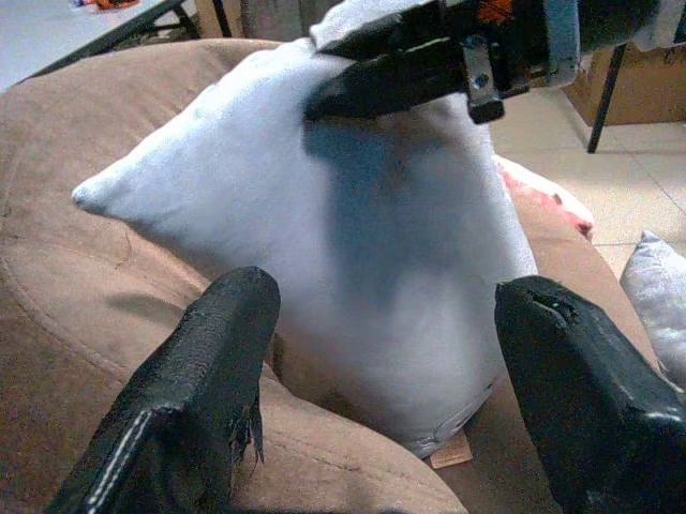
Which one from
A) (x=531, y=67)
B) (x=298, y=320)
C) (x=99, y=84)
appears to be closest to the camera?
(x=531, y=67)

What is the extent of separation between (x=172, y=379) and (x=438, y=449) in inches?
18.03

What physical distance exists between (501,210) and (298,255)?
147mm

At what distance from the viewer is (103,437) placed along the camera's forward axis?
0.06m

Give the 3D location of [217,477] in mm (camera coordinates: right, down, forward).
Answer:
(-20, 34, 68)

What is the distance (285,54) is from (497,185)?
0.16 meters

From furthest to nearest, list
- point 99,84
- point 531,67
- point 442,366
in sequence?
point 99,84
point 442,366
point 531,67

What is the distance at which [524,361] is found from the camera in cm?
8.8

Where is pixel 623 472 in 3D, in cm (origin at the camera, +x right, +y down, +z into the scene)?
(3.8, 2.9, 6.1)

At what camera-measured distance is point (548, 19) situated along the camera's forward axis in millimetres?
171

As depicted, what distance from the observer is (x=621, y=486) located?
6.1 cm

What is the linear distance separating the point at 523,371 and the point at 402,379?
0.27 m

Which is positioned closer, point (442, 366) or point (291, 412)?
point (291, 412)

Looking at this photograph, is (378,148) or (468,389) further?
(468,389)

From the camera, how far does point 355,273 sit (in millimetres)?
283

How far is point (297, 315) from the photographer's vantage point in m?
0.29

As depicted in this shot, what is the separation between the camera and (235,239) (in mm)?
241

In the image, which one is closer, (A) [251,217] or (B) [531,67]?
(B) [531,67]

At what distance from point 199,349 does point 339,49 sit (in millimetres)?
192

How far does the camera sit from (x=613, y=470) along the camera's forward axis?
62mm

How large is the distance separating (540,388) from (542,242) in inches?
25.94

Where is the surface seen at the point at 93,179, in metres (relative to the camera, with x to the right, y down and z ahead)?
(-0.126, -0.040, 0.218)

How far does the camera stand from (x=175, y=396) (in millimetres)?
60
